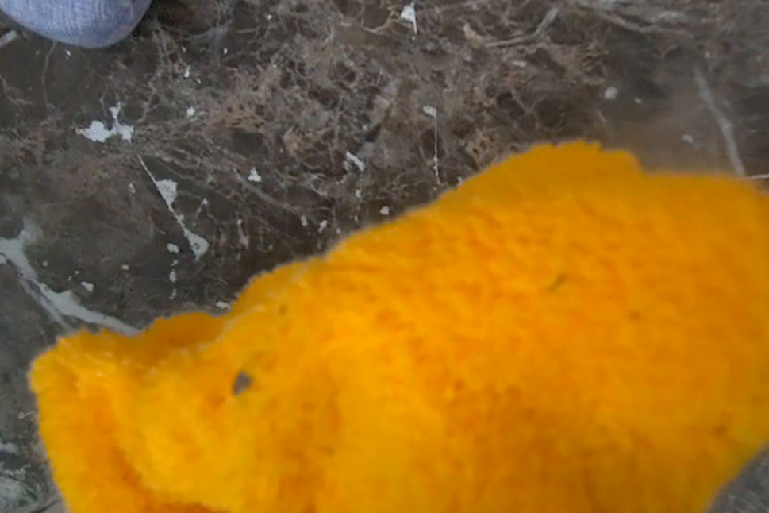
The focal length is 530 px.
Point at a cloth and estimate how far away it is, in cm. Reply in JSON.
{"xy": [460, 352], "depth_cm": 6.4}
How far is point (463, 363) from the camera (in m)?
0.064
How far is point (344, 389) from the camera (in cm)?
6.6
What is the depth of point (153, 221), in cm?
21.0
